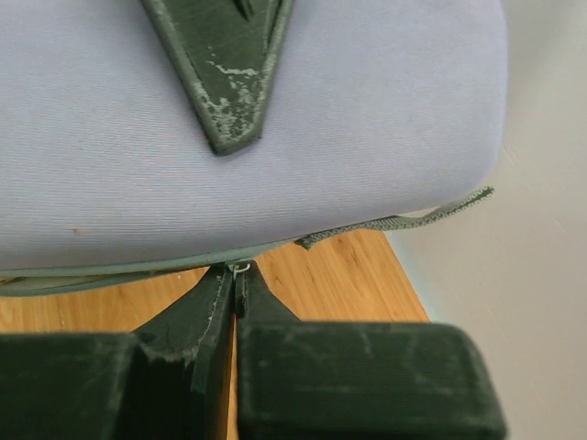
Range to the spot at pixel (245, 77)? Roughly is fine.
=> roughly 4 inches
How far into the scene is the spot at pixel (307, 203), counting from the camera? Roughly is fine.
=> roughly 4 inches
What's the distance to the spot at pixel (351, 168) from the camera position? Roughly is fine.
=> roughly 4 inches
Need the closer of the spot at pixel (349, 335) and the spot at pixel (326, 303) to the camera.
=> the spot at pixel (349, 335)
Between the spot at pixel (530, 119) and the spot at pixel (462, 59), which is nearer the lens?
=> the spot at pixel (462, 59)
